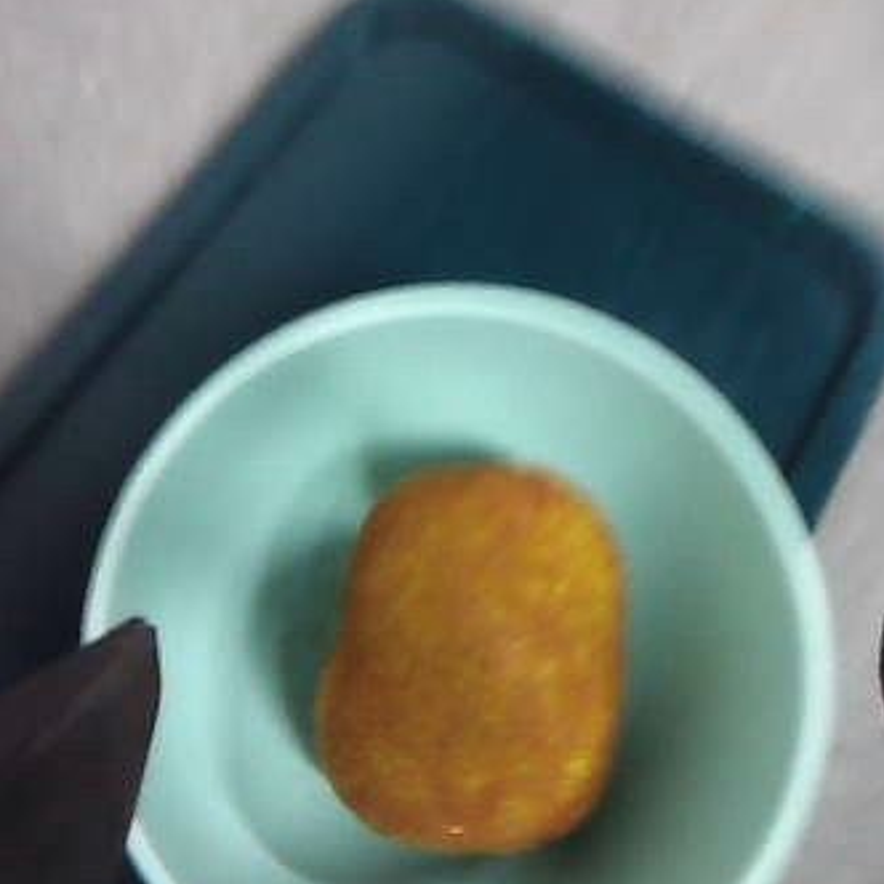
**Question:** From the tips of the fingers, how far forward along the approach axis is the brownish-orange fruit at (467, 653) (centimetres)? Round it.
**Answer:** 7 centimetres from the fingertips.

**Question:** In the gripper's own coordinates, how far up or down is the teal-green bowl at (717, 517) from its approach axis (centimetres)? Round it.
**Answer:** In the gripper's own frame, the vertical correction needed to align with the teal-green bowl at (717, 517) is 4 centimetres down.

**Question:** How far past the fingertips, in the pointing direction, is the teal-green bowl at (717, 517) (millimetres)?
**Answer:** The teal-green bowl at (717, 517) is 99 millimetres ahead.

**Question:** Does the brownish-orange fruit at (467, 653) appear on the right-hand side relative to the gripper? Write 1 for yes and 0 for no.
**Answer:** 0

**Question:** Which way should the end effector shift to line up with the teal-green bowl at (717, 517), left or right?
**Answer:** Right!

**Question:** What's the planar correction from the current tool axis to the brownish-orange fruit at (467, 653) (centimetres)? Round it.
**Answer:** The gripper should go 1 centimetre left and 5 centimetres down.

